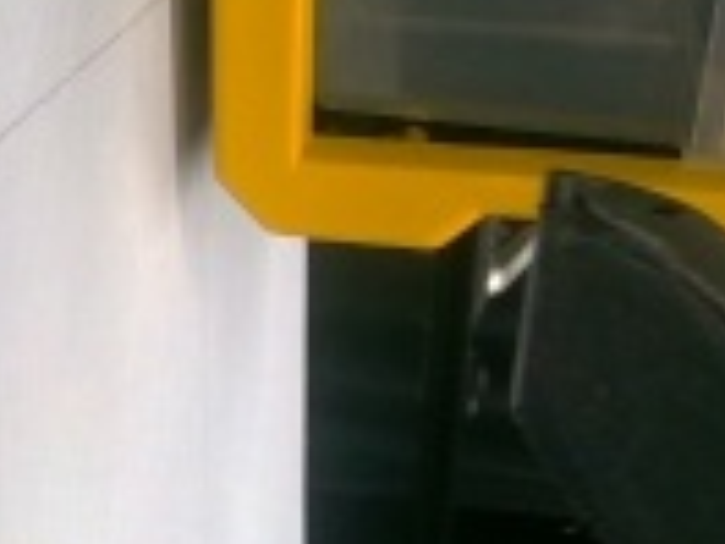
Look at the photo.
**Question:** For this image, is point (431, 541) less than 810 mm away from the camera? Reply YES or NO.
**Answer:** NO

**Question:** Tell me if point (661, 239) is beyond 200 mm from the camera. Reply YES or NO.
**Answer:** NO

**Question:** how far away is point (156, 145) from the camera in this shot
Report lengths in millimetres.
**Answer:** 219 mm

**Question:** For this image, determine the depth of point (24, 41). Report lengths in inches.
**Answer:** 5.9 in

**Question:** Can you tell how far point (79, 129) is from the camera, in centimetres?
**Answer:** 17.5 cm

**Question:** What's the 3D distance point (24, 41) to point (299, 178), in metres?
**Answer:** 0.082 m

